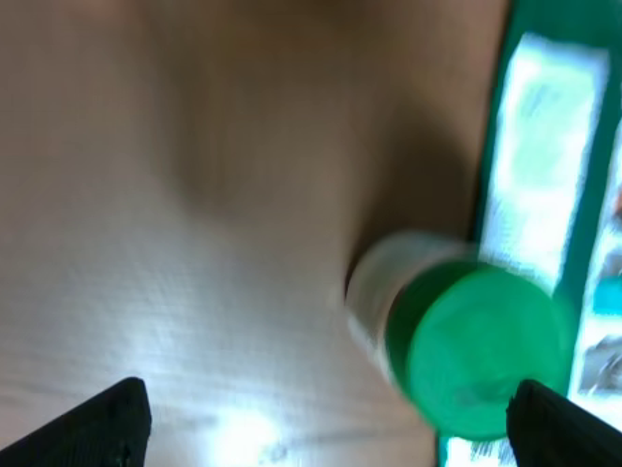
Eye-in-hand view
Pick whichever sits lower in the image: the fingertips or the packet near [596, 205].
In the image, the fingertips appear lower than the packet near [596, 205].
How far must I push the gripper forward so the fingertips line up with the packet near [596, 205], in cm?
Something like 15.3 cm.
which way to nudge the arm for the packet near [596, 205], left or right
The answer is right.
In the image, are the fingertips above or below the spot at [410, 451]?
The fingertips appear above the spot at [410, 451] in the image.
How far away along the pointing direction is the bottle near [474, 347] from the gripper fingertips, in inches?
Roughly 2.2 in ahead of the tips.
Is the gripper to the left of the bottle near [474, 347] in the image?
yep
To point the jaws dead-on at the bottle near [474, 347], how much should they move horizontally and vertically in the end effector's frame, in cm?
The gripper should go 5.3 cm to the right and 3.0 cm down.
